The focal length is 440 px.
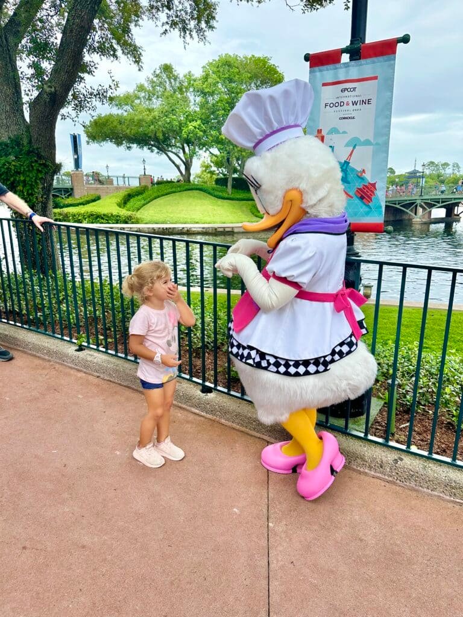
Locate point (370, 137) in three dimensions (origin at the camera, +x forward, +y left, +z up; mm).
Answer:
(2643, -836, 1028)

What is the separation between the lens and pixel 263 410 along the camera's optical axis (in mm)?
2115

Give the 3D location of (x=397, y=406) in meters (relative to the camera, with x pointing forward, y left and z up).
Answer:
(3.03, -1.14, -0.68)

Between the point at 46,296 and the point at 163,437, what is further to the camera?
the point at 46,296

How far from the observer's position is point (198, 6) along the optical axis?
8664 millimetres

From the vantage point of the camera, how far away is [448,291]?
451 inches

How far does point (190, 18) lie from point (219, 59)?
32.6 m

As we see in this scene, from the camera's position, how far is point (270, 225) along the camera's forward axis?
2.04 m

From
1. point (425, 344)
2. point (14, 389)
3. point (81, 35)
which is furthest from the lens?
point (81, 35)

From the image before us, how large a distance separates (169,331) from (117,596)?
3.94 feet

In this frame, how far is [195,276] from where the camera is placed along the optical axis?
33.0 ft

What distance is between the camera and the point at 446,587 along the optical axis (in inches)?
67.4

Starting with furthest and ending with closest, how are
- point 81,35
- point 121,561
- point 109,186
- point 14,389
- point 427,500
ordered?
point 109,186 → point 81,35 → point 14,389 → point 427,500 → point 121,561

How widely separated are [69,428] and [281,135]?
215 centimetres

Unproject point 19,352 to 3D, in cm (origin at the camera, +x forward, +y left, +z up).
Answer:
(399, 192, -40)

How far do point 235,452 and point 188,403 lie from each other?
65 cm

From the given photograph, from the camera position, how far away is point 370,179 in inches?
106

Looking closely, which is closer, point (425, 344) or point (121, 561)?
point (121, 561)

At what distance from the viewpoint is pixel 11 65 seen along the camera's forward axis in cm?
685

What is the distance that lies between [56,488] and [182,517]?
27.1 inches

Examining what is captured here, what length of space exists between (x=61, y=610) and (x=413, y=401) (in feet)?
6.22

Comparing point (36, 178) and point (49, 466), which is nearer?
point (49, 466)

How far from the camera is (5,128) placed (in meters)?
6.79
